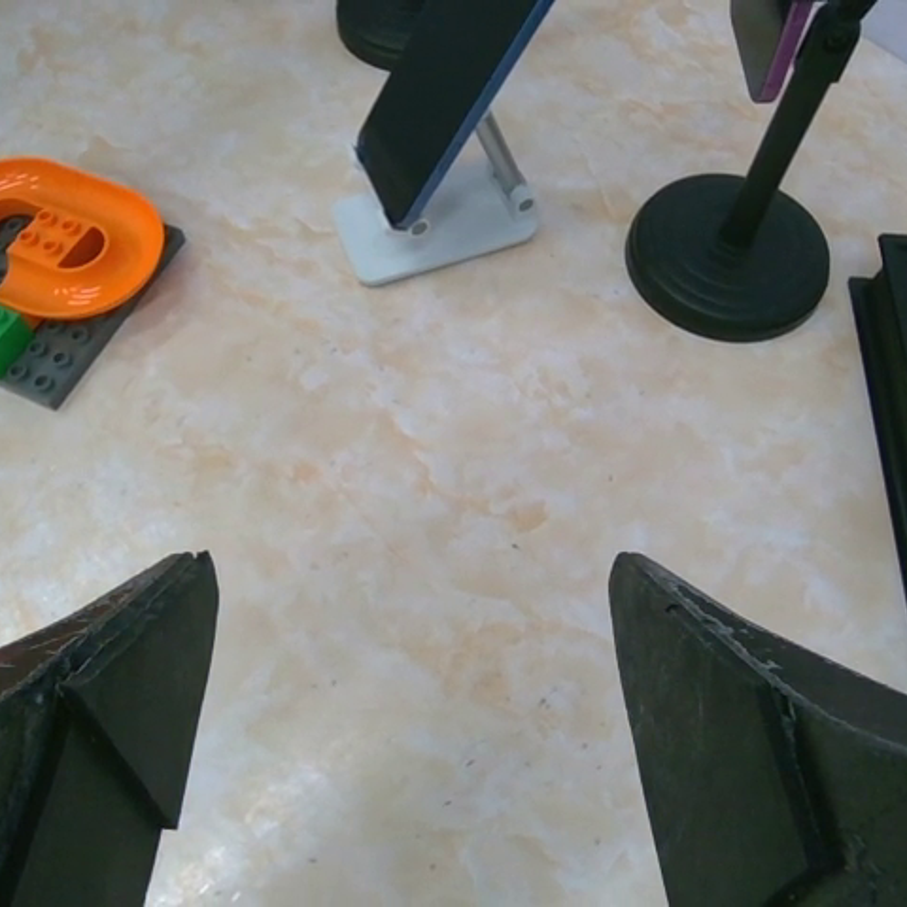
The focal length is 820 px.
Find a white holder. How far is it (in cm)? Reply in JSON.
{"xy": [480, 218], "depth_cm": 47.4}
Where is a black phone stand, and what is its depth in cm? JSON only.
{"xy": [726, 250], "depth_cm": 45.1}
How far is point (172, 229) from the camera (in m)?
0.47
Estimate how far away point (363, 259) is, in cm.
46.1
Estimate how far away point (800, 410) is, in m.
0.42
